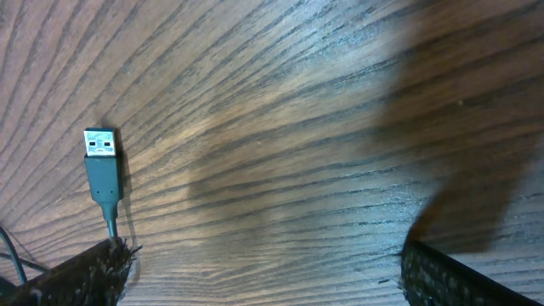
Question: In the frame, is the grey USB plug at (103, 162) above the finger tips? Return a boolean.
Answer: true

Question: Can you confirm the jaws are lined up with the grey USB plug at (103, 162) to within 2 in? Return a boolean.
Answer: false

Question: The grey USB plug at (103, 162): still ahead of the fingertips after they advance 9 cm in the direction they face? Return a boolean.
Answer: false

